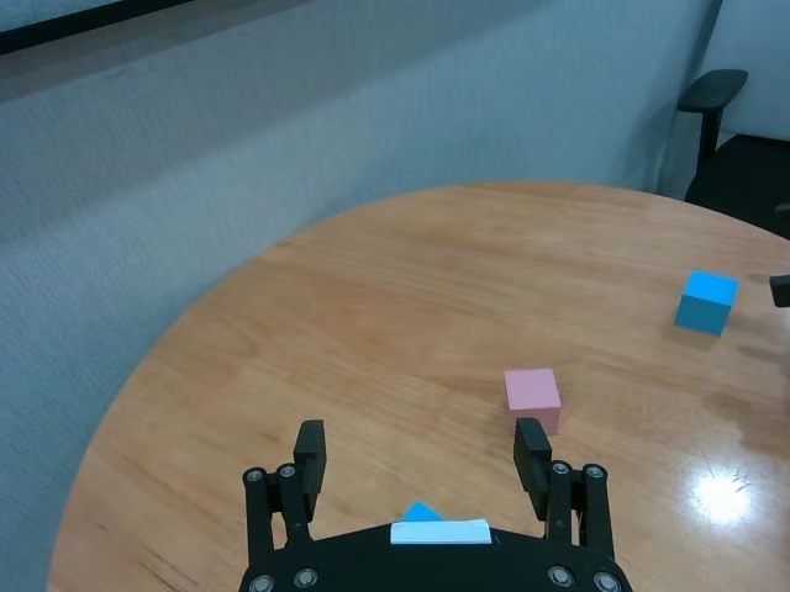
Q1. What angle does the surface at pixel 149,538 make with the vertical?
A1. 90°.

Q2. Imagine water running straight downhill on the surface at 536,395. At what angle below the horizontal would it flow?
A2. 1°.

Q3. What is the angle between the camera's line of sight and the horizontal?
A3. 40°.

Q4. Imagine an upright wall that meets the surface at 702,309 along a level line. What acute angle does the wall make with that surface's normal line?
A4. 89°.

